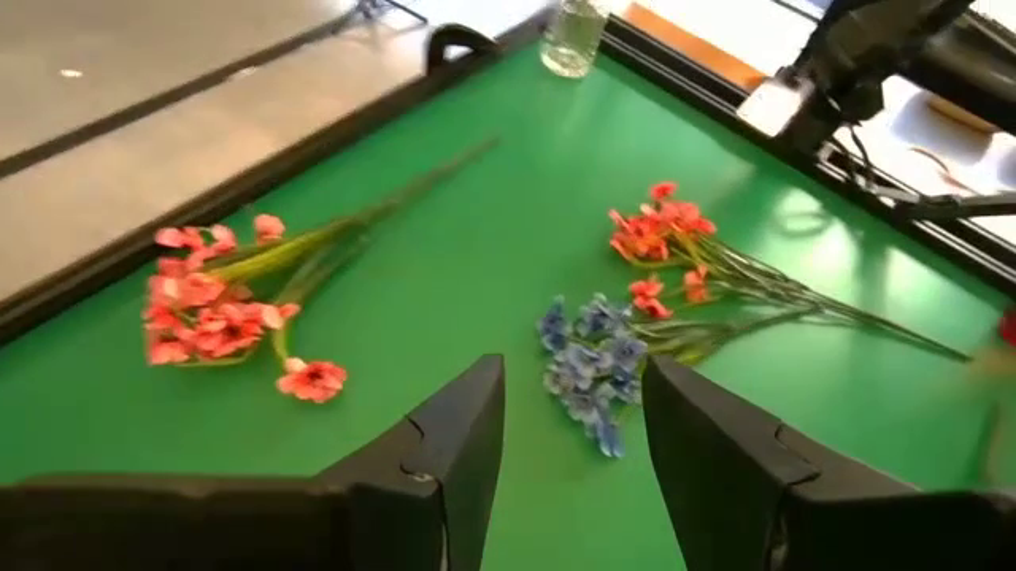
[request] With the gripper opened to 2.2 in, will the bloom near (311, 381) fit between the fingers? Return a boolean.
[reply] true
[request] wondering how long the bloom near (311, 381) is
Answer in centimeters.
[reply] It measures roughly 3.8 cm.
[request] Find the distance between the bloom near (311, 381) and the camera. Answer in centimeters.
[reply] Roughly 34.8 cm from the viewpoint.
